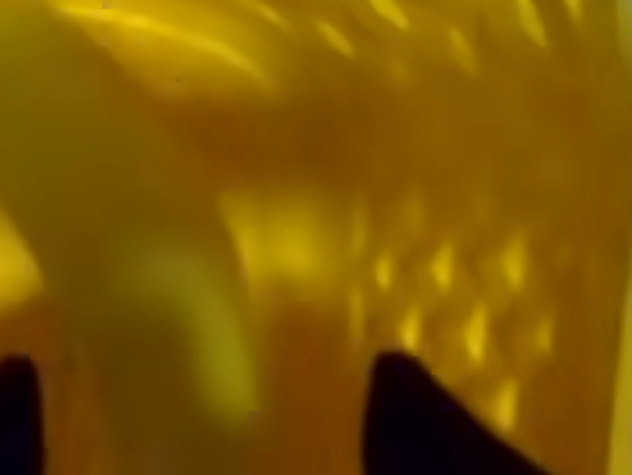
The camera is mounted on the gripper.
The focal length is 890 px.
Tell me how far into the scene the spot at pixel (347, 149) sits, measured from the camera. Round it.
About 22 cm.

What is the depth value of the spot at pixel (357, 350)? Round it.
About 21 cm.

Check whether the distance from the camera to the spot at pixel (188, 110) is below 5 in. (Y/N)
N.

